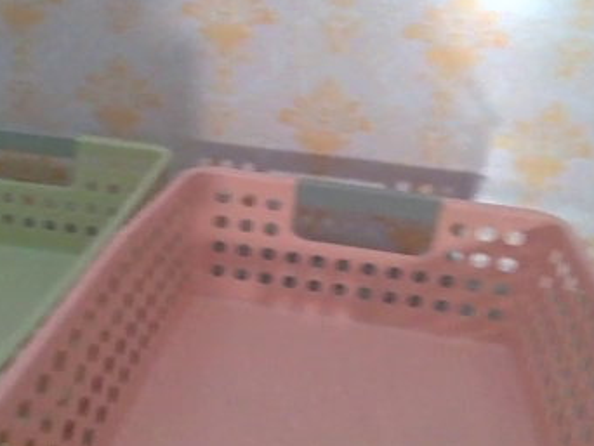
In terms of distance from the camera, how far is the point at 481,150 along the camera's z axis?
1.535 ft

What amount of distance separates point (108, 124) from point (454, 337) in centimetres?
27.3

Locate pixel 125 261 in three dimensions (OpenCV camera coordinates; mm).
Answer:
(-77, 17, 298)

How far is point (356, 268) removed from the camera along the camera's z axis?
1.308 feet

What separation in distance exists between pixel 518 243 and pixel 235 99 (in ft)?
0.671

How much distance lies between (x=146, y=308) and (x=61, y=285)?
82mm

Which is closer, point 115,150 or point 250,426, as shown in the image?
point 250,426

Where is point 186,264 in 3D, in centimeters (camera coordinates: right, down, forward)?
(-6.5, 2.5, 39.5)

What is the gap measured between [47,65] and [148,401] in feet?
0.872

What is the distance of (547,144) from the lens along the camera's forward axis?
46.4 cm

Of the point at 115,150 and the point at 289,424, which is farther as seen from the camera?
the point at 115,150

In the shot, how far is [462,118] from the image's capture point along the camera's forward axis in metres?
0.461

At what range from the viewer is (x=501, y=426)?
334mm

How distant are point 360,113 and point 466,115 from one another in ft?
0.221

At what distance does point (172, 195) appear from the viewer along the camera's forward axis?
0.358m

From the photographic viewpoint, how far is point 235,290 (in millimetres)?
410

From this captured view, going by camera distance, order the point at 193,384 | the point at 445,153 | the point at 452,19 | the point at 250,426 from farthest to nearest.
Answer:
the point at 445,153 > the point at 452,19 > the point at 193,384 > the point at 250,426

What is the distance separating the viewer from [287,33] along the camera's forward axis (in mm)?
448

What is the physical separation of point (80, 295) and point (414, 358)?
0.203m

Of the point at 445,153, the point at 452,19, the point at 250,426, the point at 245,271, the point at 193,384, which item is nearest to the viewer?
the point at 250,426

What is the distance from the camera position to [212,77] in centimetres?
46.1

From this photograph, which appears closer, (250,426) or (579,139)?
(250,426)

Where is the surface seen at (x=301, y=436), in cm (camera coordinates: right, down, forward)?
(0.2, 9.9, 30.9)
